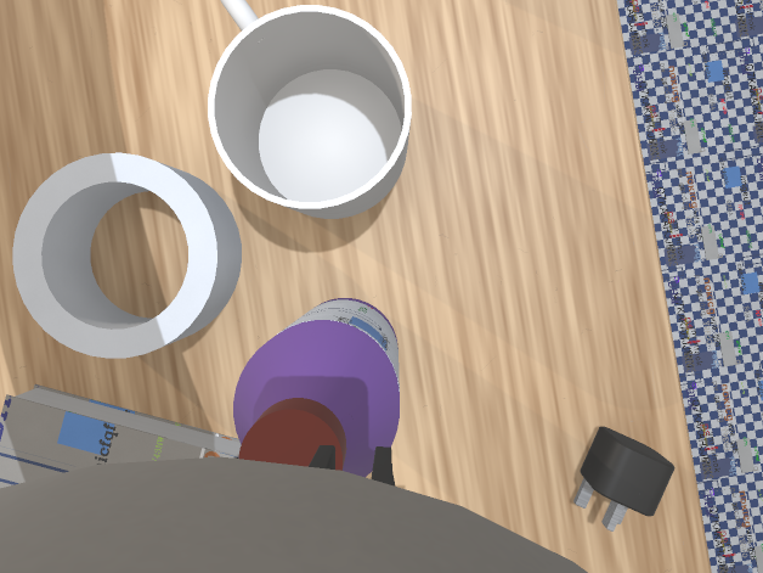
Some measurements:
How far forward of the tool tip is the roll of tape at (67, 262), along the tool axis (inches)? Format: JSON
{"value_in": 7}

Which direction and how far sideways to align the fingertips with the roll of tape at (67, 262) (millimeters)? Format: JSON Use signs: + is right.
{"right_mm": -175}

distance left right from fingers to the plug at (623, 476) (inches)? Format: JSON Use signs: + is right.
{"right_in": 5}

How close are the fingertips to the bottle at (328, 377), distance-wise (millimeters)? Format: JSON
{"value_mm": 64}

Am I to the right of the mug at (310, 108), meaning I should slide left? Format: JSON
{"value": true}

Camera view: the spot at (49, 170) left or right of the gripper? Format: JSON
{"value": "left"}

